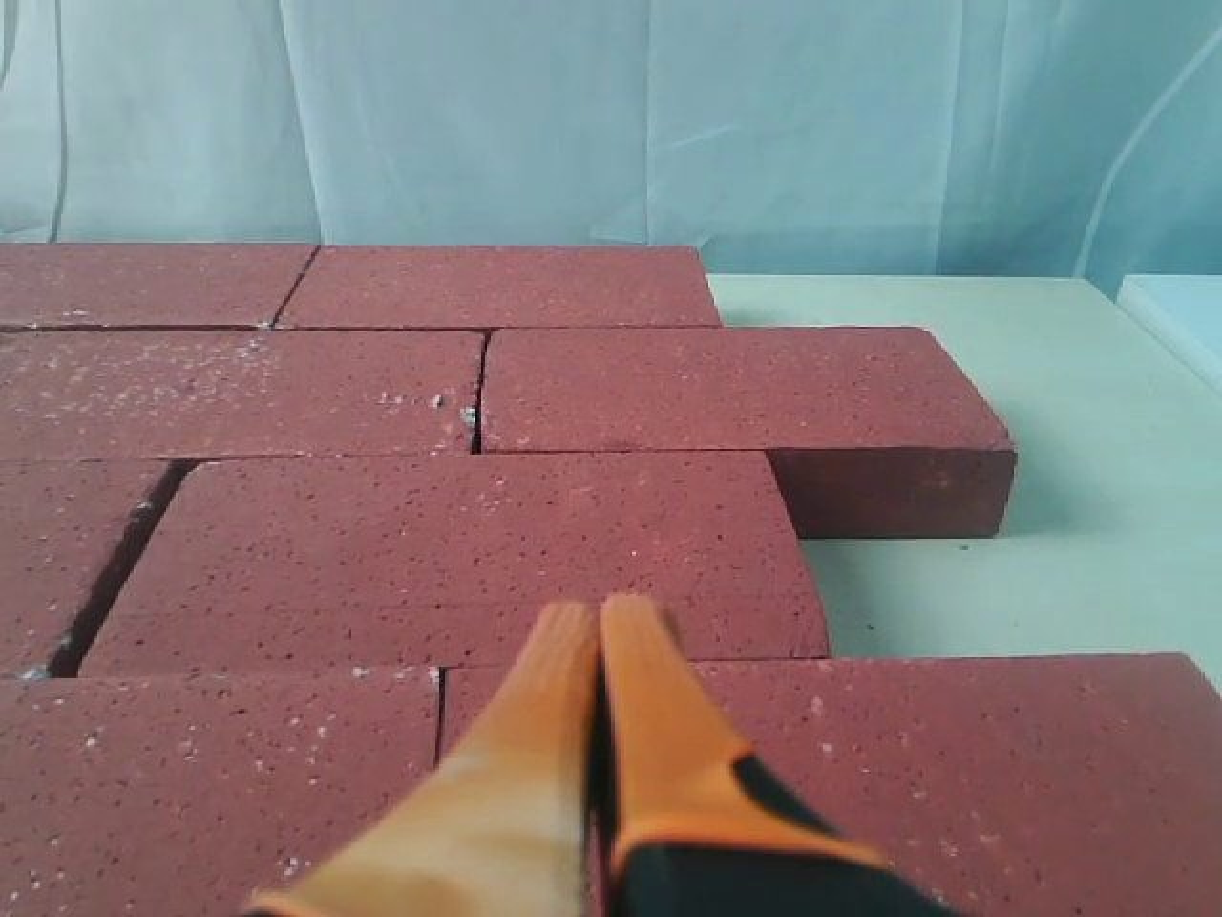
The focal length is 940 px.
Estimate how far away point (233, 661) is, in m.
0.295
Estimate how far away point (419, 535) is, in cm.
34.9
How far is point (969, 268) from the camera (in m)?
0.713
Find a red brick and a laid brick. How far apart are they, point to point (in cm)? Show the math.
Red brick: pixel (65, 285), depth ≈ 53.0 cm
Laid brick: pixel (340, 562), depth ≈ 33.6 cm
Gap across the image ≈ 24.2 cm
Depth gap = 53.0 − 33.6 = 19.4 cm
Distance = √(gap across the image² + depth gap²) = √(24.2² + 19.4²) = 31.0 cm
